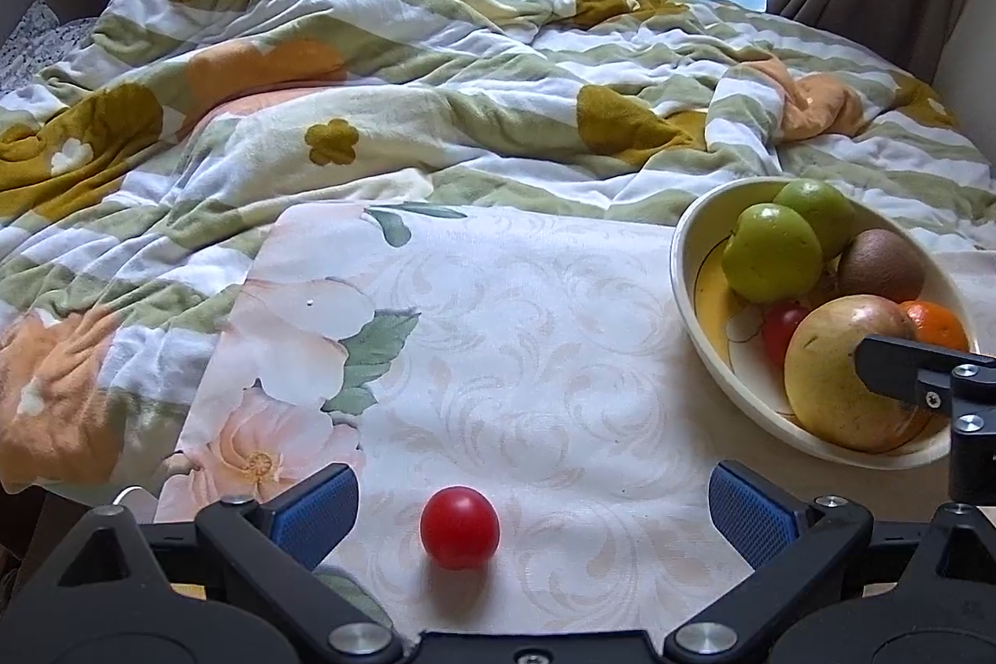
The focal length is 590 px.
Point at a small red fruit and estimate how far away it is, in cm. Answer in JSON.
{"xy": [459, 527], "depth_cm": 20.5}
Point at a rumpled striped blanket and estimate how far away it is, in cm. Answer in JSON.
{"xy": [392, 102], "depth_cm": 64.3}
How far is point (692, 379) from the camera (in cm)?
27.7
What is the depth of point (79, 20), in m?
0.807
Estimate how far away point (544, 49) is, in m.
0.873
